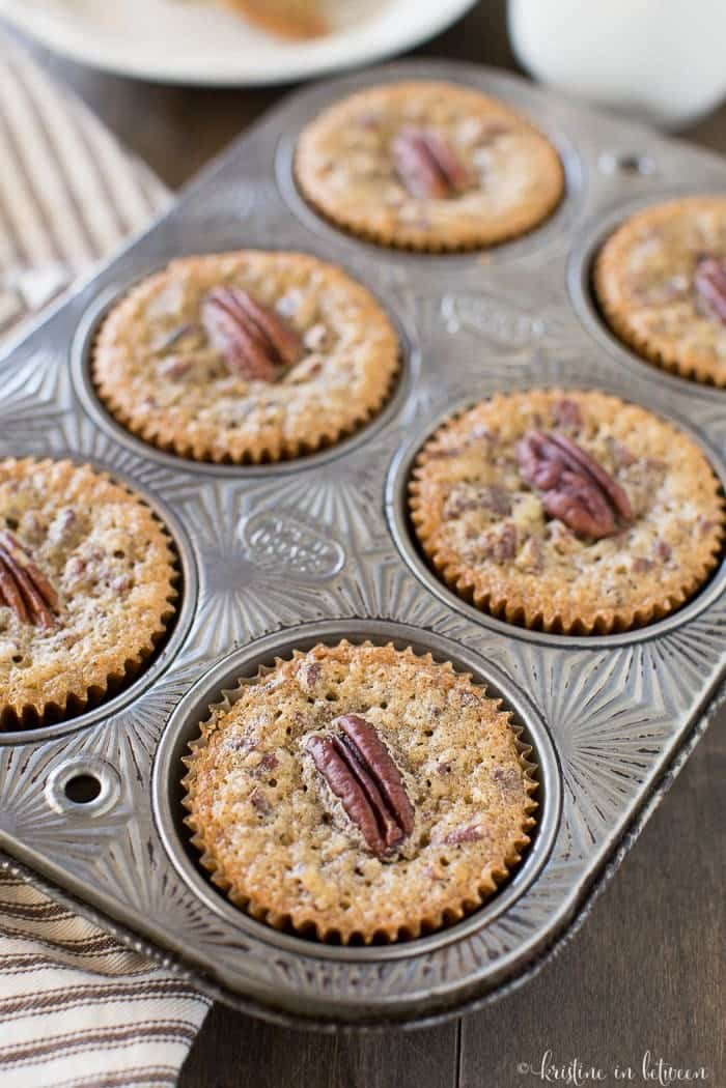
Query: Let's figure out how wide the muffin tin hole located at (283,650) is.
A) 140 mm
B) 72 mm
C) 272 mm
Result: B
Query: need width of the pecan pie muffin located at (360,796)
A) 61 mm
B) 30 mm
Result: A
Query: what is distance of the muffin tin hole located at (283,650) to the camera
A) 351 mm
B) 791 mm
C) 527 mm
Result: A
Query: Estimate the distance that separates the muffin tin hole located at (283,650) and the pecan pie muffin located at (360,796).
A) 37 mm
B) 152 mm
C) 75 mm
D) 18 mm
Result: A
